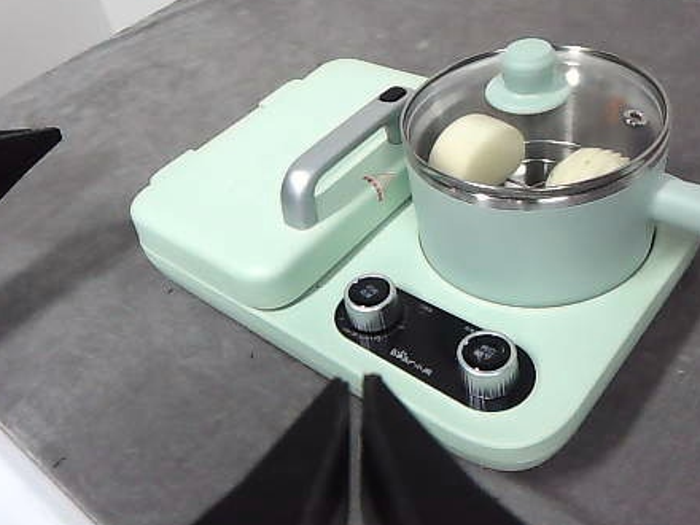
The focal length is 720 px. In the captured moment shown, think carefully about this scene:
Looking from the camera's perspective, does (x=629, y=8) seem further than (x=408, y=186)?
Yes

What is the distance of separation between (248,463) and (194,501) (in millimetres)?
38

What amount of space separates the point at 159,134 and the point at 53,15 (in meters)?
0.97

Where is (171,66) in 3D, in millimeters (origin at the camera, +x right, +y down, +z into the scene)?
(-222, -244, 882)

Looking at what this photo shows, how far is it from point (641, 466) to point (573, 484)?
4.0cm

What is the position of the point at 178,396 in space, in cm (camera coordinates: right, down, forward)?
(-11.9, 9.3, 50.5)

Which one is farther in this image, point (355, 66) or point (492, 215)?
point (355, 66)

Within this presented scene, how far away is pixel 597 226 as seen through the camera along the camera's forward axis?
1.289 feet

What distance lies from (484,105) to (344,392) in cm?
38.0

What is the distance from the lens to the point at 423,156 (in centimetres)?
45.3

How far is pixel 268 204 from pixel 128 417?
175 millimetres

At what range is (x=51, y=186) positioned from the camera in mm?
729

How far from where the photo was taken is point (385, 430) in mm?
101

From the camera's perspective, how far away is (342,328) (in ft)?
1.46

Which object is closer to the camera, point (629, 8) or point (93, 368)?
point (93, 368)

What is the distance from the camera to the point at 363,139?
1.585ft

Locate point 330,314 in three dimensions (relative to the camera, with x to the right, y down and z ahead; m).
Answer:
(-0.013, 0.033, 0.459)

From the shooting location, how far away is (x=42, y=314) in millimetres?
593

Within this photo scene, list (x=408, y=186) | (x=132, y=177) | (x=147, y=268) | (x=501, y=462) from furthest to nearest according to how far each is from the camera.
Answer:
1. (x=132, y=177)
2. (x=147, y=268)
3. (x=408, y=186)
4. (x=501, y=462)

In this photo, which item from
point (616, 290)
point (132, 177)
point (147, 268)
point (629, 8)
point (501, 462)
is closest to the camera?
point (501, 462)

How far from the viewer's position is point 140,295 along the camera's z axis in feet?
1.93

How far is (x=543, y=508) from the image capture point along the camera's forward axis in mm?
402

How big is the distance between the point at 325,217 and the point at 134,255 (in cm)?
22.9
